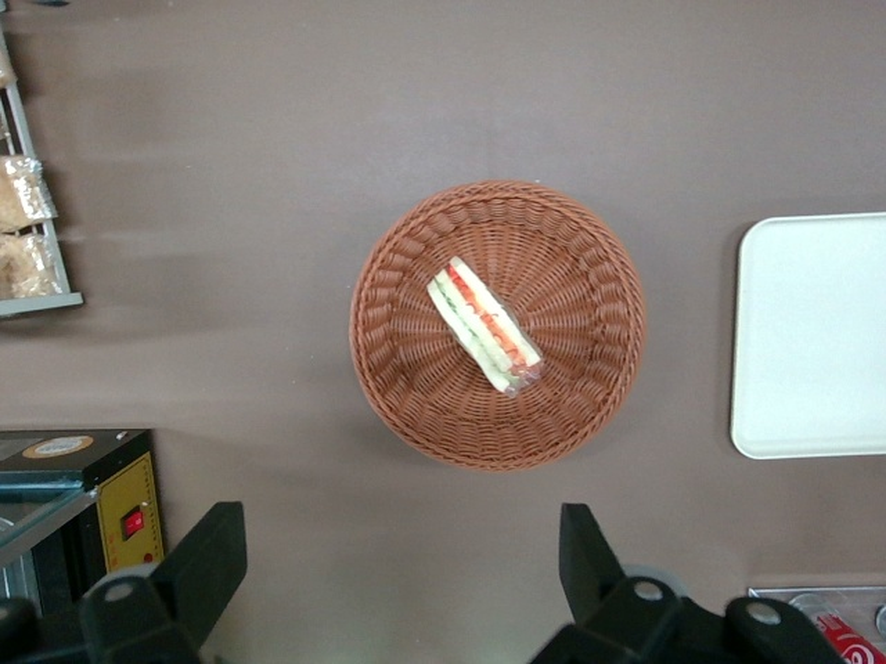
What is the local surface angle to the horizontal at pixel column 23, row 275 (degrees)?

10

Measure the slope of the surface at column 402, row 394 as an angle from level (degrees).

56

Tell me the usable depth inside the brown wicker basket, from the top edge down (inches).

2

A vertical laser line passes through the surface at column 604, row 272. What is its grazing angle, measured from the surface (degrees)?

26

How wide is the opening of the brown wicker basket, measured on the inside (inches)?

11

